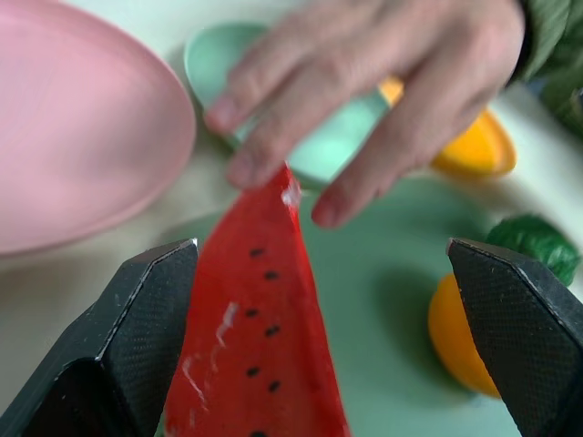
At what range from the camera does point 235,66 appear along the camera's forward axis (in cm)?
14.2

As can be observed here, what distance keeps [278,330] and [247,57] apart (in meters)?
0.104

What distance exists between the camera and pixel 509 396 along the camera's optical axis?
7.4 cm

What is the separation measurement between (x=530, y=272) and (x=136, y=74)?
267 millimetres

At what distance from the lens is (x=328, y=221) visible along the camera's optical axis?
0.139 metres

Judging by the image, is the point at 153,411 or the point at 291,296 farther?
the point at 291,296

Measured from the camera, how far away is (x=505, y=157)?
0.409 m

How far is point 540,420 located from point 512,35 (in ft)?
0.471

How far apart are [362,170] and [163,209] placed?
123 millimetres

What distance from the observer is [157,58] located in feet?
0.820

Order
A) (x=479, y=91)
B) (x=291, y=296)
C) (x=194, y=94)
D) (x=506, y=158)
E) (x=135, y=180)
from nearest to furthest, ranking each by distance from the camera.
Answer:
(x=291, y=296) < (x=479, y=91) < (x=135, y=180) < (x=194, y=94) < (x=506, y=158)

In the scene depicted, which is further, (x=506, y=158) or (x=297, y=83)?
(x=506, y=158)

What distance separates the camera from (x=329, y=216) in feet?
0.453

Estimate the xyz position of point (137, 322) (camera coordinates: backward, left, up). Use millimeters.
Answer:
(-65, 29, -19)

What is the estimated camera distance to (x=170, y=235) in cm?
19.4

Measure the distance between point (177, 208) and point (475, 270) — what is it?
0.166 meters

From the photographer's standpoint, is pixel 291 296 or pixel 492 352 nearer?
pixel 492 352

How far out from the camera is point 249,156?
127mm

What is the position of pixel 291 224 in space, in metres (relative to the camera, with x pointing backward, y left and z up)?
(-0.133, 0.001, -0.002)

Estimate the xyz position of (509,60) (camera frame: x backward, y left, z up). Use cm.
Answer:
(-14.5, -8.8, 6.5)

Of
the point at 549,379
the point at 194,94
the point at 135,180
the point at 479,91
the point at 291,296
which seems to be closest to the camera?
the point at 549,379

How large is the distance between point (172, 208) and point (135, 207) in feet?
0.086

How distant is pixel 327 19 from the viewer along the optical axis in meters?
0.142
